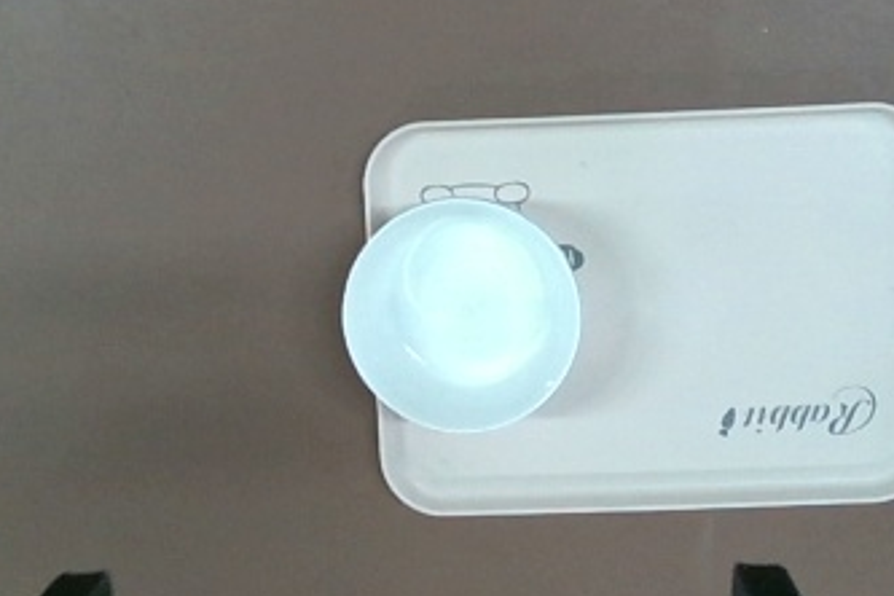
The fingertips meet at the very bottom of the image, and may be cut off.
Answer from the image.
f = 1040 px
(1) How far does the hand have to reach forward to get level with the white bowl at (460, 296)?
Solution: around 15.4 inches
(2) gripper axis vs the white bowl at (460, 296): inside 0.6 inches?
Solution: no
